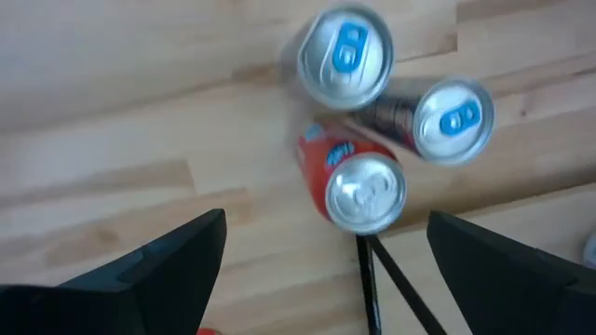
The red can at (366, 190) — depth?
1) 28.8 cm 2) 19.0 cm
2)
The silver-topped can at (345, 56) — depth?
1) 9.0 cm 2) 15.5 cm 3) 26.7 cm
2)
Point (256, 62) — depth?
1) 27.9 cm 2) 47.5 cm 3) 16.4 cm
1)
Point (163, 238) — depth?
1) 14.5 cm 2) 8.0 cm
2)
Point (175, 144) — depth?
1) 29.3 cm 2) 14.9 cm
1)
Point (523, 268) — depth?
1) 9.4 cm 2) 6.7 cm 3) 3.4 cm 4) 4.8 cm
2)
